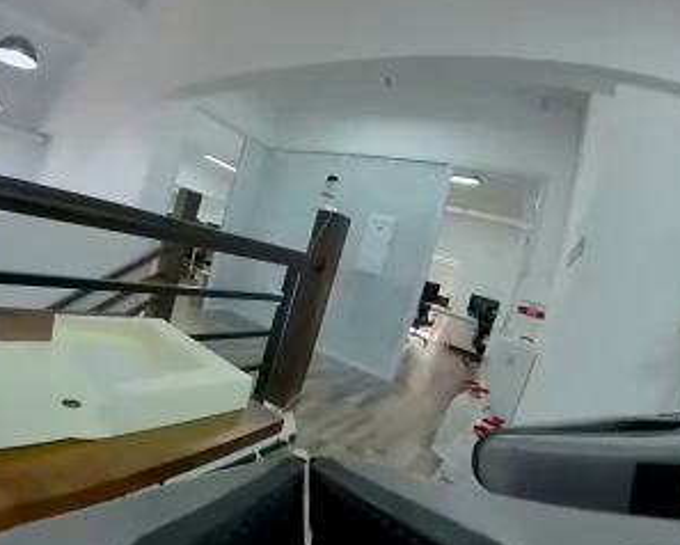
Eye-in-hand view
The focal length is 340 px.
how about point (282, 79), is it farther than 5 m from the camera
Return a boolean.
false
Please tell me whether the pale case at (12, 388) or point (255, 147) is farther from the camera.
point (255, 147)
Figure out whether point (200, 65) or point (104, 184) is nearer the camera.
point (200, 65)
From the camera, how far is point (408, 90)?
3.50 m
So how far away from us is point (417, 95) in this picture?
3.54 m
What's the 3D distance the pale case at (12, 388) to point (282, 79)?
2.48 m
I'm wondering how far point (417, 95) is from point (255, 147).
2.13 m
How far is it from point (131, 138) over to point (104, 184)?
0.59 m
